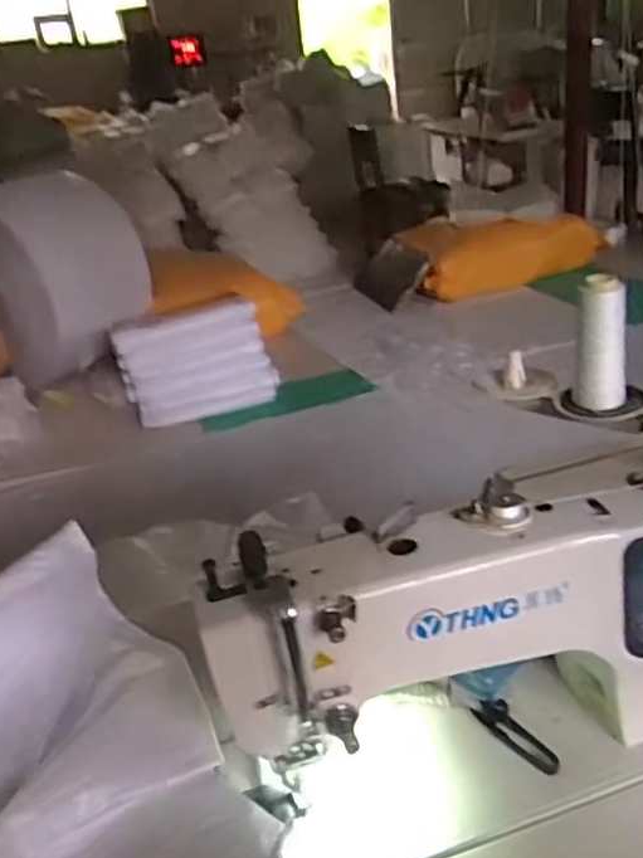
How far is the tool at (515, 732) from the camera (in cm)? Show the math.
Edge pixels: (480, 700), (555, 775)
Physical size across the view: about 9.3 cm
Size in the image = sqrt((555 - 480)^2 + (775 - 700)^2) = 106 px
Focal length: about 750 px
Depth = focal length * physical size / size in the image = 750 * 9.3 / 106 = 65.8 cm
